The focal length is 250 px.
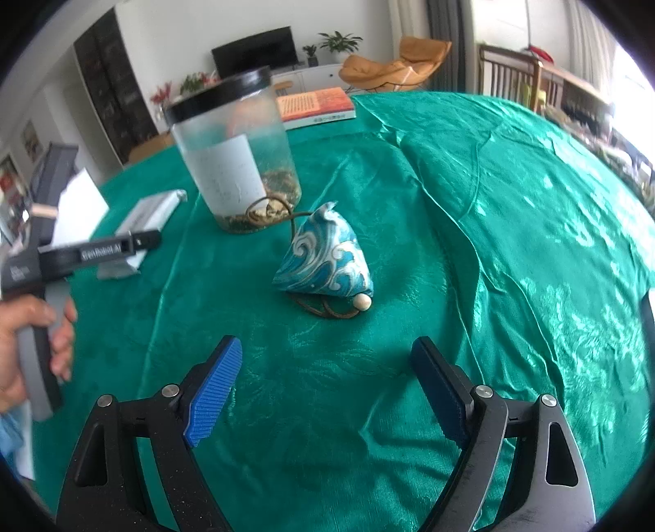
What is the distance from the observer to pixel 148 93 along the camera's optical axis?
1.859m

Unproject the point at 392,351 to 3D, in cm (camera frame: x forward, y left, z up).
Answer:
(12.0, -3.4, -4.0)

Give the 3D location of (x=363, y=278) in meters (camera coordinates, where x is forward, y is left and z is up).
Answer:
(0.131, -0.020, -0.003)

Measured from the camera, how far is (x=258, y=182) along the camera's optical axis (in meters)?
0.169

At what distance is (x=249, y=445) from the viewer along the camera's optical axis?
0.100m

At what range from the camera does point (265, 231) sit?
194mm

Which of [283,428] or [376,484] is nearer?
[376,484]

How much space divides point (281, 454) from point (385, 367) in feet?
0.219

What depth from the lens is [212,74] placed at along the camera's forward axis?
1.934 metres

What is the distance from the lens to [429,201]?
0.179 m

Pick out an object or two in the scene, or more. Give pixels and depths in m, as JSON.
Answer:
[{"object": "pale bead", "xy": [362, 303], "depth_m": 0.132}]

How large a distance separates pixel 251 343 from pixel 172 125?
0.153 meters

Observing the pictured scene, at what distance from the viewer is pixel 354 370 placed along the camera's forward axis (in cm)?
11.7

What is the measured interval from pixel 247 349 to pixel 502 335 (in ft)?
0.469

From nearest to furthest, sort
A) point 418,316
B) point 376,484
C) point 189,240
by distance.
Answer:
point 376,484
point 418,316
point 189,240

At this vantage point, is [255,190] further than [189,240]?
No

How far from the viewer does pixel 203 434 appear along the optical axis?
0.064 metres

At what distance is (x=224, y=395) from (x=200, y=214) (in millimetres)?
197
